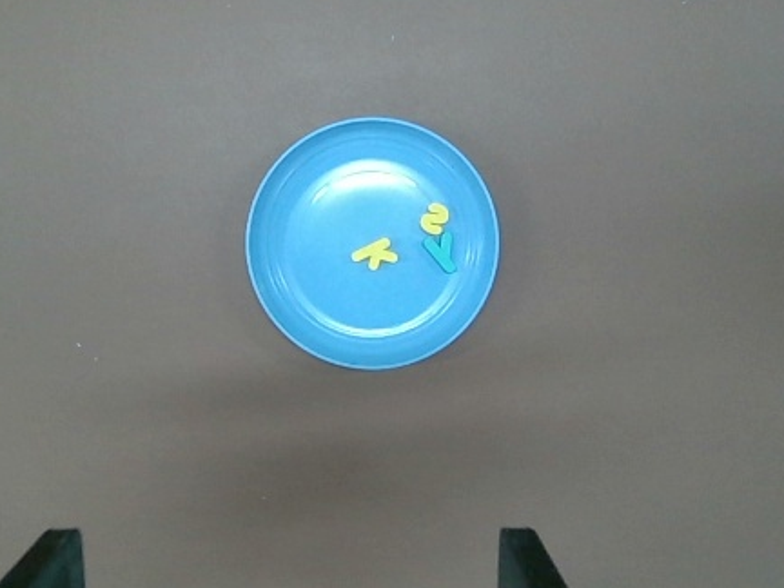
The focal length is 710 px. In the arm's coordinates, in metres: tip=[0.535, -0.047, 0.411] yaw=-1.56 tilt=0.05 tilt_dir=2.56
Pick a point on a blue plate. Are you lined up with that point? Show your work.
Blue plate: at (333, 316)
Spot straight below the gripper: (340, 289)
Gap right in the picture ≈ -0.006 m
Gap up in the picture ≈ -0.022 m
Picture right, in the arm's axes = (cos(yaw), sin(yaw)) = (cos(-1.56), sin(-1.56)) = (0.011, -1.000)
Picture up, in the arm's axes = (-sin(yaw), cos(yaw)) = (1.000, 0.011)
Move = gap right × picture right + gap up × picture up = -0.006 × (0.011, -1.000) + (-0.022) × (1.000, 0.011) = (-0.022, 0.006) m
Target = tip + move = (0.535, -0.047) + (-0.022, 0.006) = (0.513, -0.041) m
Length of the move = √((-0.022)² + 0.006²) = 0.023 m
Lined up (within 0.02 m)? 0.023 ≥ 0.02, so no
